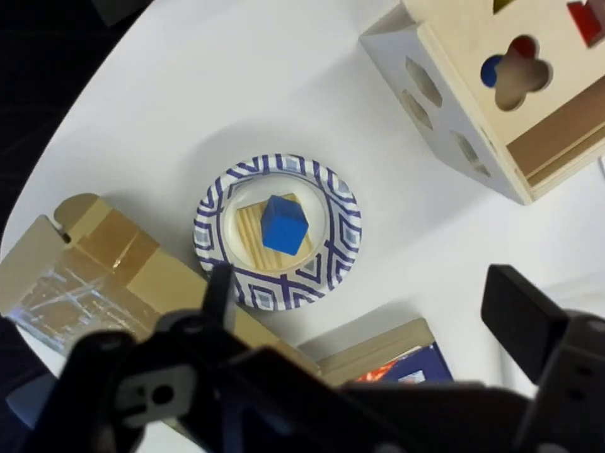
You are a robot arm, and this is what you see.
How big is the depth gap between the patterned paper bowl @ (341, 205) and the box @ (564, 82)? (in inches) Number only.
=> 4.9
Can you tell me which is farther away, the blue block @ (285, 231) or the point at (539, 319)?
=> blue block @ (285, 231)
the depth at the point at (126, 334)? (in inches) Number only.
=> 4.2
Which is at a greater distance from the camera, the point at (235, 173) or the point at (528, 391)?
=> point at (528, 391)
Which is at a greater distance from the camera, the point at (2, 40) or the point at (123, 241)?
=> point at (2, 40)
